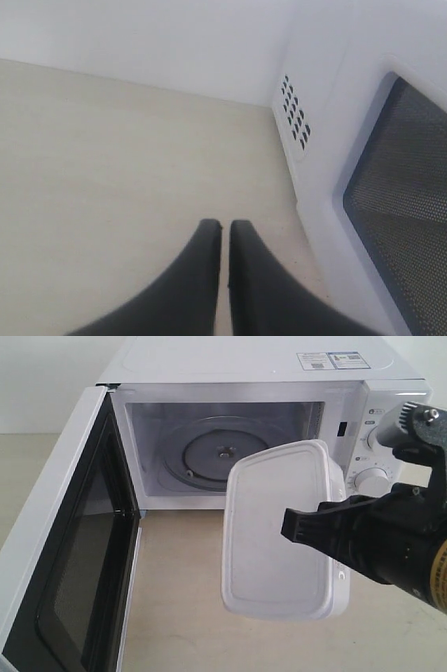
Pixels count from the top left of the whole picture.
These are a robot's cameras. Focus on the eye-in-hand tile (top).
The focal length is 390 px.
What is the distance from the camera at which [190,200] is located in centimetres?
43.2

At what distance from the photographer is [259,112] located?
0.65 m

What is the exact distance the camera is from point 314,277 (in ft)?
1.23

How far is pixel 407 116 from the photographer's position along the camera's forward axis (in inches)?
10.79

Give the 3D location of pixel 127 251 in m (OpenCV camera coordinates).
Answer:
(-0.086, 0.075, 0.357)

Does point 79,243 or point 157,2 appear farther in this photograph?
point 157,2

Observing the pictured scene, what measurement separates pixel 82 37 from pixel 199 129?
233mm

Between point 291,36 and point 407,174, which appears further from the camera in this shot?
point 291,36

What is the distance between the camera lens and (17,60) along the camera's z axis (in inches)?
24.63

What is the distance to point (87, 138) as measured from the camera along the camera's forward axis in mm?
494

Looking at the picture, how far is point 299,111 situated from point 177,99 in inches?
9.04

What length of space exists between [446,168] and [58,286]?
0.956 feet

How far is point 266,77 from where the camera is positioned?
63.3 centimetres

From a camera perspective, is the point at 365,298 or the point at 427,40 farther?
the point at 365,298

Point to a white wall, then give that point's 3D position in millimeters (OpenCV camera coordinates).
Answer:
(139, 32), at (-128, -206, 594)

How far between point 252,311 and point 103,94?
1.902 feet

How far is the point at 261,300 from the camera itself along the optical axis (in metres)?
0.07

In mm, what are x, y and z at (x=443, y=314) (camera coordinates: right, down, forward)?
(132, 88, 238)
